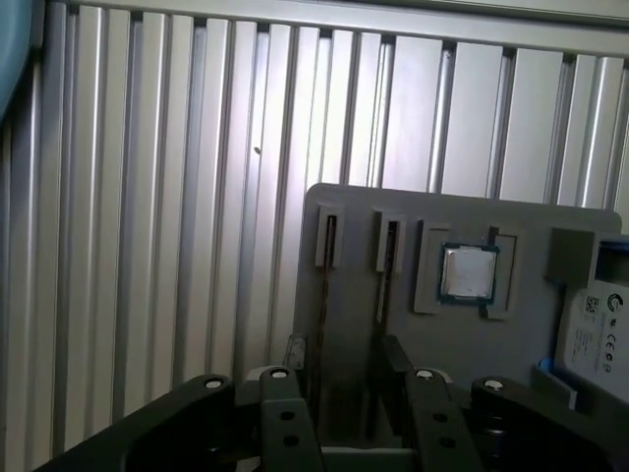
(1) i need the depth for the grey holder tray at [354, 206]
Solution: About 9.6 in
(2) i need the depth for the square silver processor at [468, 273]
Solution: About 9.4 in
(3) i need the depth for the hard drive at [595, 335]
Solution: About 8.6 in
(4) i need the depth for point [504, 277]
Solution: About 9.5 in
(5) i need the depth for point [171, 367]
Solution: About 10.3 in
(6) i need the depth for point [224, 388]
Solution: About 4.1 in
